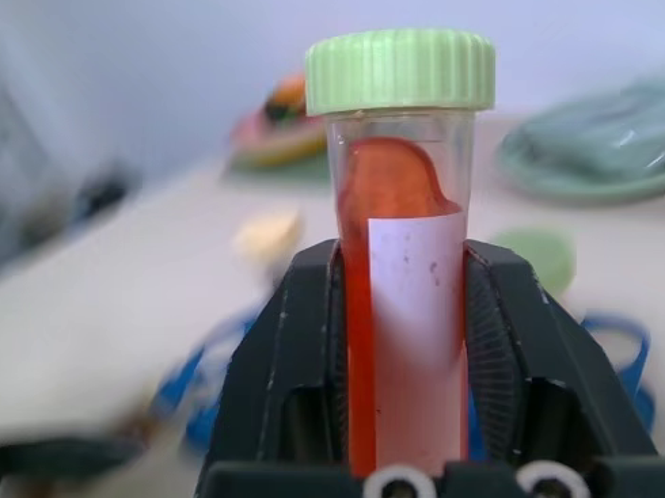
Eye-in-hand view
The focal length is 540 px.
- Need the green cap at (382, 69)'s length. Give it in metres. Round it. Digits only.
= 0.03
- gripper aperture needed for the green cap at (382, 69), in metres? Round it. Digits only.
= 0.01
